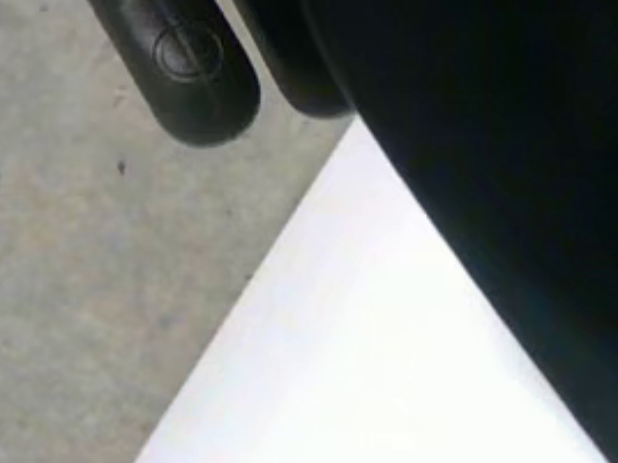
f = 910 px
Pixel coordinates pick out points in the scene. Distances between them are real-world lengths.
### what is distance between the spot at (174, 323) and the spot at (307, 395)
approximately 19.7 cm

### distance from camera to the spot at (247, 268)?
approximately 56.8 cm

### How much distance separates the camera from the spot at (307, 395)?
approximately 38.7 cm

